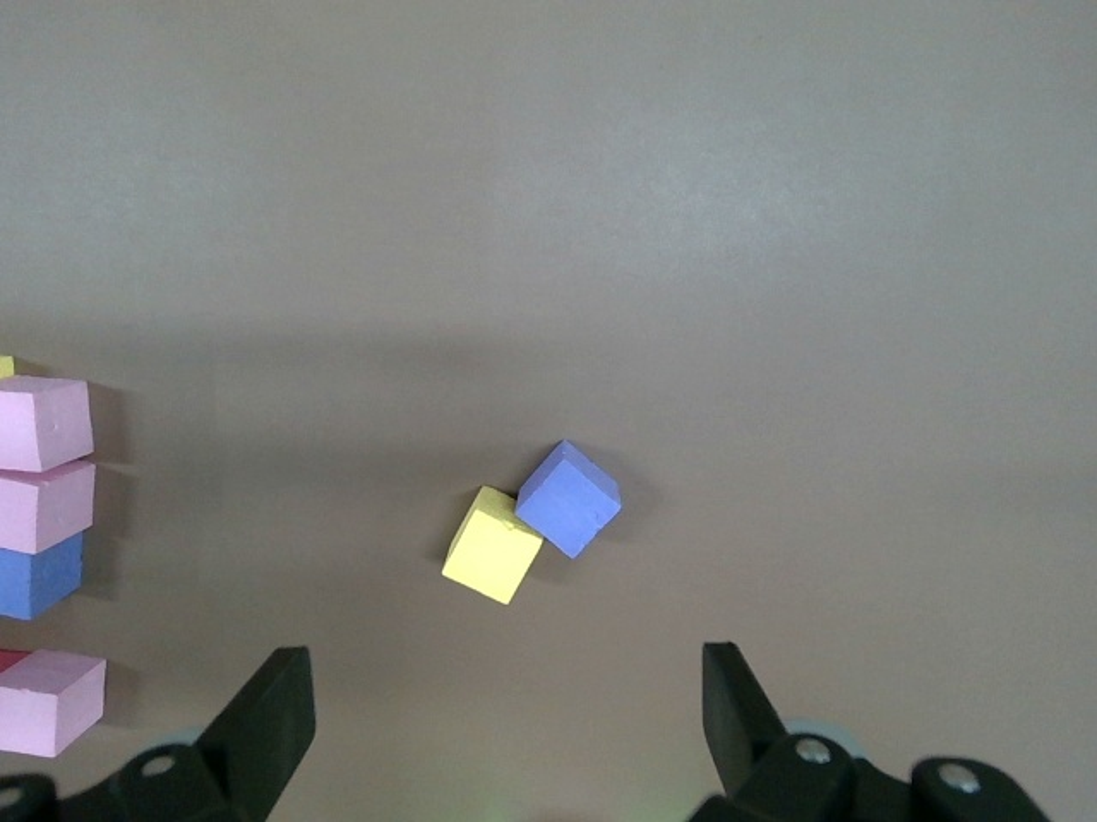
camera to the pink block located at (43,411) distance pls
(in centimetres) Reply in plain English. Measured from the camera, the pink block located at (43,411) is 50.6 cm away.
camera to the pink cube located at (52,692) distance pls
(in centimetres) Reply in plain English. Measured from the camera, the pink cube located at (52,692) is 55.7 cm away.
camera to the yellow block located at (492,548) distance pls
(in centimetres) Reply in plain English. Measured from the camera, the yellow block located at (492,548) is 51.5 cm away.
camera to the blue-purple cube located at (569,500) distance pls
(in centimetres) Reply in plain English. Measured from the camera, the blue-purple cube located at (569,500) is 50.3 cm away.
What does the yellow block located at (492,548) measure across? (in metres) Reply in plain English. The yellow block located at (492,548) is roughly 0.061 m across.
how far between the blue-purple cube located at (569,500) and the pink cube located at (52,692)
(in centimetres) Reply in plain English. The distance from the blue-purple cube located at (569,500) to the pink cube located at (52,692) is 47.2 cm.
